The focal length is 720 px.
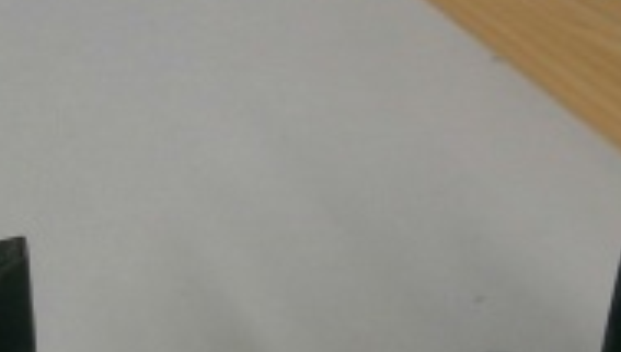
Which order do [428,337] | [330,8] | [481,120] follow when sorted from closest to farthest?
1. [428,337]
2. [481,120]
3. [330,8]

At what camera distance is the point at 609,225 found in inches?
9.11

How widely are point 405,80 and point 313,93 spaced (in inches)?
1.39

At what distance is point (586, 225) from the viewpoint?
23.1cm

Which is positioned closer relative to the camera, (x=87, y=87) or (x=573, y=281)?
(x=573, y=281)

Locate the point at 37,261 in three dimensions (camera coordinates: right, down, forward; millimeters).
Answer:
(-86, 27, 218)

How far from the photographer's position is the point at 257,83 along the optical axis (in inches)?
10.89

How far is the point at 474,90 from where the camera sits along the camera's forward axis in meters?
0.28

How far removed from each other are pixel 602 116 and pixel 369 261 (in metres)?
0.13

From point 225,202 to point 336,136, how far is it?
4.9 centimetres

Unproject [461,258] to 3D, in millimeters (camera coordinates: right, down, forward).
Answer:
(46, 26, 222)

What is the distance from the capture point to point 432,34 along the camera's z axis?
298 mm

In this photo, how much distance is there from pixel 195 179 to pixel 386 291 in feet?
0.25

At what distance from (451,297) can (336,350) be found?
0.127 ft

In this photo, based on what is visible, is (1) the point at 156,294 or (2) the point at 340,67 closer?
(1) the point at 156,294

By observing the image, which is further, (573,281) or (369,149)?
(369,149)

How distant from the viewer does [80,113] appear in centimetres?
26.5

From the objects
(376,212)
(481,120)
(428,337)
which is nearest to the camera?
(428,337)

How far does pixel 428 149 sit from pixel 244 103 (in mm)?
70

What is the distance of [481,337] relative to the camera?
20.3cm

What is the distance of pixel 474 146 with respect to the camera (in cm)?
25.5

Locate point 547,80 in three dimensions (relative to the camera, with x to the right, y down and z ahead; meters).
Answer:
(0.096, -0.038, 0.306)

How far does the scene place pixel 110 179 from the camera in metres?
0.24
